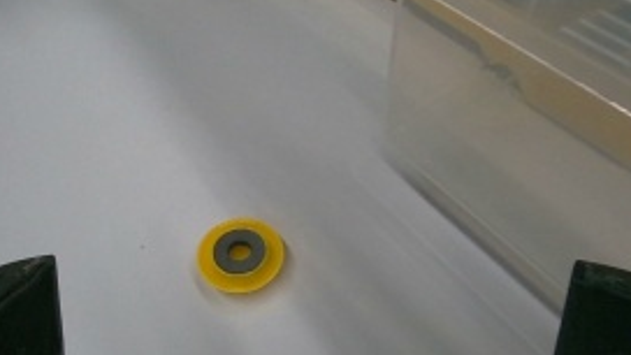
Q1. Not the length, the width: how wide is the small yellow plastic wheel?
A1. Side to side, the width of the small yellow plastic wheel is about 2.9 cm.

